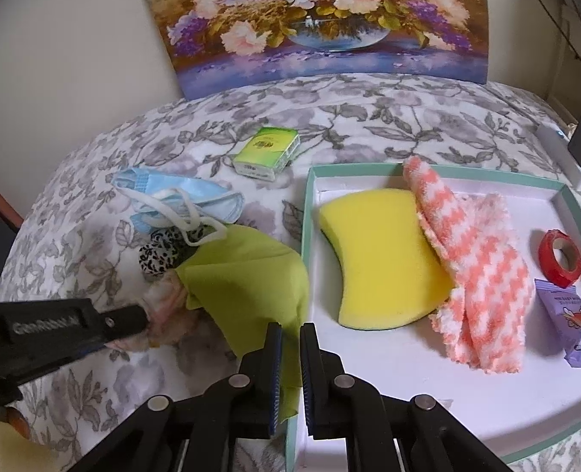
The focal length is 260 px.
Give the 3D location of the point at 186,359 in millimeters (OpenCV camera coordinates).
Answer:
(-82, 96, 178)

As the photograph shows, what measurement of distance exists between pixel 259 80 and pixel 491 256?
1.499ft

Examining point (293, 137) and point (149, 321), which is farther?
point (293, 137)

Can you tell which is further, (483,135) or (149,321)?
(483,135)

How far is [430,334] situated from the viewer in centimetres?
15.3

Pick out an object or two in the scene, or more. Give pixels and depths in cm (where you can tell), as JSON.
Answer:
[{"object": "teal-rimmed tray", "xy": [545, 205]}, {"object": "lime-green cloth", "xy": [249, 285], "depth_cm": 13.1}, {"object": "pink-and-white fuzzy cloth", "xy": [479, 276], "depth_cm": 13.6}, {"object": "purple packet", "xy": [578, 327]}, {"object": "black-and-white spotted scrunchie", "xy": [163, 250], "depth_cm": 19.5}, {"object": "red tape roll", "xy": [561, 259]}]

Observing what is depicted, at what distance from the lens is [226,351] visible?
178 millimetres

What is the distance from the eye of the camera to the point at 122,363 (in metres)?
0.183

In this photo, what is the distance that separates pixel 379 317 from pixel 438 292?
4.1 centimetres

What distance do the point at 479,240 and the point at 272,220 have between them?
0.173 metres

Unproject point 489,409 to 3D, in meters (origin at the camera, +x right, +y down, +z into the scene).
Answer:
(0.140, 0.115, 0.110)

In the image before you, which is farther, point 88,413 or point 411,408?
point 88,413

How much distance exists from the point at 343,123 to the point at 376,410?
310 mm

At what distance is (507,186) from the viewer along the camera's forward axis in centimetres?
19.2

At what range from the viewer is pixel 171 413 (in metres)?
0.056

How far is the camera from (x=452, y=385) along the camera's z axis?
13.0 cm

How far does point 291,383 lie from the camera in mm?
116

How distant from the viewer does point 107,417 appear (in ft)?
0.501
